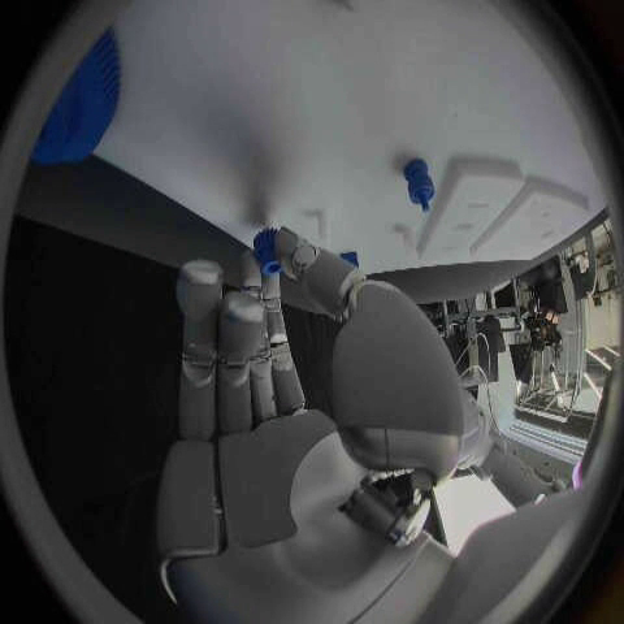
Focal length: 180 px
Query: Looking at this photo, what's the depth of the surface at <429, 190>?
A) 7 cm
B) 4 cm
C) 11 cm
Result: A
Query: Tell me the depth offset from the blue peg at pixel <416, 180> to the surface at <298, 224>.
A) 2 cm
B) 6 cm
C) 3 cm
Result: B
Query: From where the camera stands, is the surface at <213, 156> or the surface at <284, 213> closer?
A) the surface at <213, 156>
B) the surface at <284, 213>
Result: A
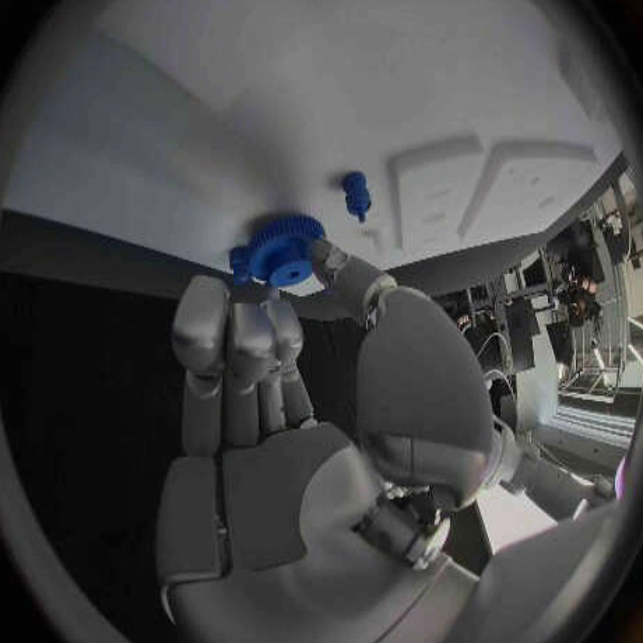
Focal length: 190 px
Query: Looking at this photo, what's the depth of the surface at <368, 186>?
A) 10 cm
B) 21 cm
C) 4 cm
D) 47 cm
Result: A
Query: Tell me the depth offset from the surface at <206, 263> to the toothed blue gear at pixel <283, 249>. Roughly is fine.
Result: -3 cm
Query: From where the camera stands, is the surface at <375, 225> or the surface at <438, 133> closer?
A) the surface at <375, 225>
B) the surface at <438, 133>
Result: B
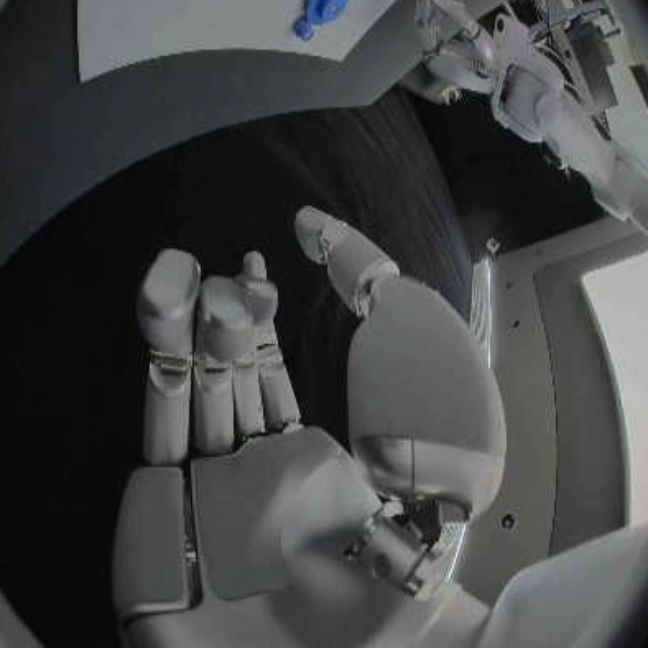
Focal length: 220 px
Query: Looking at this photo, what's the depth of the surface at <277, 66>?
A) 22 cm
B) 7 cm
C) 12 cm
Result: A
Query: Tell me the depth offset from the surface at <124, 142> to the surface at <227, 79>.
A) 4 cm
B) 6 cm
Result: A
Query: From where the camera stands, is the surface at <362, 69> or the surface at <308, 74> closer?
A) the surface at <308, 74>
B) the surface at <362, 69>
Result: A
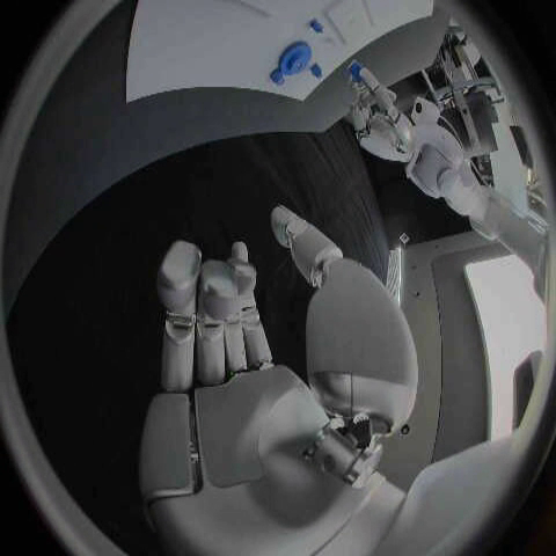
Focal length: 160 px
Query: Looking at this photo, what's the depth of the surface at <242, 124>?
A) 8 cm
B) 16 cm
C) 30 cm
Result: C
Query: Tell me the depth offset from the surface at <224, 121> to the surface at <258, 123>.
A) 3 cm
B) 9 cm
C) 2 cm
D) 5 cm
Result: B
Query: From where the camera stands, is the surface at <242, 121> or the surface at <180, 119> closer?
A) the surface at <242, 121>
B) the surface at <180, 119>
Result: B
